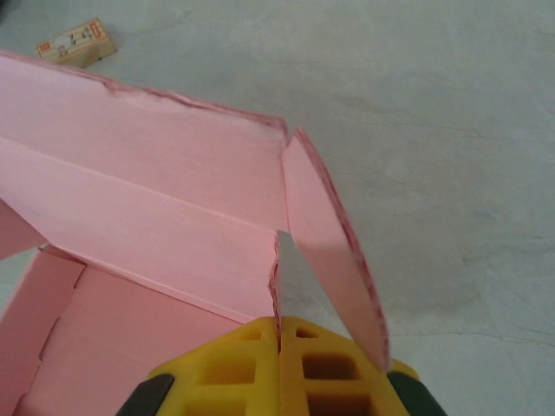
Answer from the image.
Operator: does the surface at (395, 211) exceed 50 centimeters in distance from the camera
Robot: No.
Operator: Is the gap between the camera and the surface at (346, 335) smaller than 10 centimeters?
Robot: No.
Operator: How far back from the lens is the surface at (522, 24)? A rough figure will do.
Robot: The depth is 27 centimeters.
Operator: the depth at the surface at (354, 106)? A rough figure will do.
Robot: The camera is 25 centimeters from the surface at (354, 106).
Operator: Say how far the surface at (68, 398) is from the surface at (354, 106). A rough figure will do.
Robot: Around 27 centimeters.
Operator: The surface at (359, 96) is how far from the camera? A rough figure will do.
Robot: Close to 26 centimeters.
